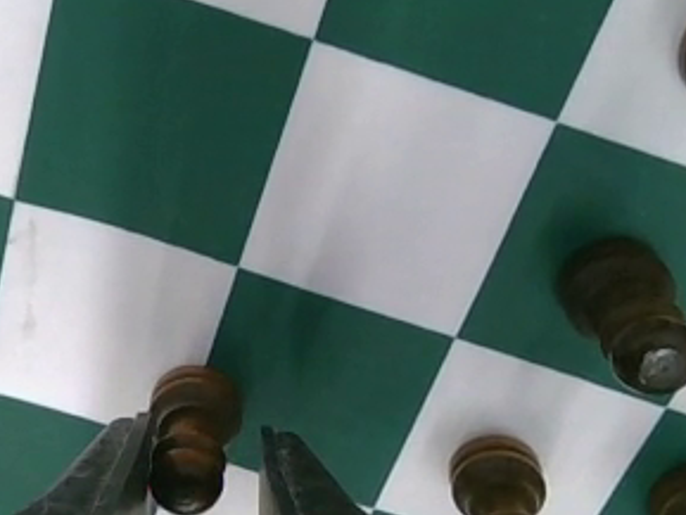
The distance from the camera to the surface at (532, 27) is 13.6 cm.
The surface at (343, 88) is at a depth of 13.8 cm.
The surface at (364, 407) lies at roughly 15.8 cm from the camera.
